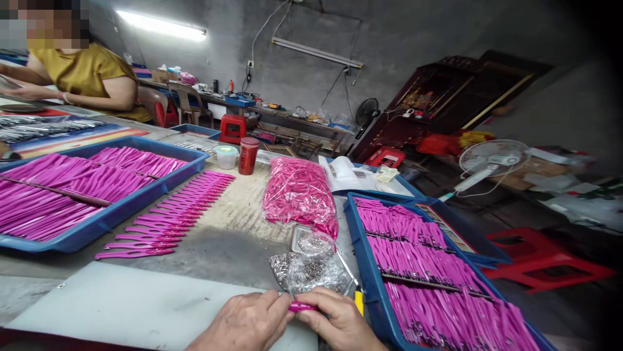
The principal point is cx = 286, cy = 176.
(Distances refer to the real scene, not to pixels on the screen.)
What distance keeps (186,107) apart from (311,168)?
2488mm

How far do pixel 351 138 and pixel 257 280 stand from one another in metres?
3.11

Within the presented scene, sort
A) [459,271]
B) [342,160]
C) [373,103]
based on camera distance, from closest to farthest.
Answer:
[459,271] < [342,160] < [373,103]

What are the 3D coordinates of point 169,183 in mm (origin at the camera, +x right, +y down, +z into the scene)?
(-333, 25, 431)

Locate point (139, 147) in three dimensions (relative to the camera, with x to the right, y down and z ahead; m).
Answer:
(-0.555, -0.151, 0.570)

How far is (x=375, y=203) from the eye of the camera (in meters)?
0.53

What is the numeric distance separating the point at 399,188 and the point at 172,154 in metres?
1.05

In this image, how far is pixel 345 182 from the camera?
595 mm

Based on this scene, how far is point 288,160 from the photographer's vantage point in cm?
61.3

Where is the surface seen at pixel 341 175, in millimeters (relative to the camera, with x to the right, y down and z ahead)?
(240, -13, 663)

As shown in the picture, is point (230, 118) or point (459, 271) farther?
point (230, 118)

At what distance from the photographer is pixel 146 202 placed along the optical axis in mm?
385

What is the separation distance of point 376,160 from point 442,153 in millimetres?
731

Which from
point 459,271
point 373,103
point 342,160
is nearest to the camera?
point 459,271

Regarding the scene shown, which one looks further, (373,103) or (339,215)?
(373,103)

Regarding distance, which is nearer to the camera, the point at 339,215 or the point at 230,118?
the point at 339,215

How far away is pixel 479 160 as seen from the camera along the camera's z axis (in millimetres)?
1395

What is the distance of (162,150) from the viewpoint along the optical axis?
58.3cm

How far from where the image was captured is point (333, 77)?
2064mm

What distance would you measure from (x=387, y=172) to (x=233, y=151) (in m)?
0.78

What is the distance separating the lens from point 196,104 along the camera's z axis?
6.725 feet

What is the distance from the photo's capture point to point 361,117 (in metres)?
2.15

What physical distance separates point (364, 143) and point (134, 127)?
2.79 m
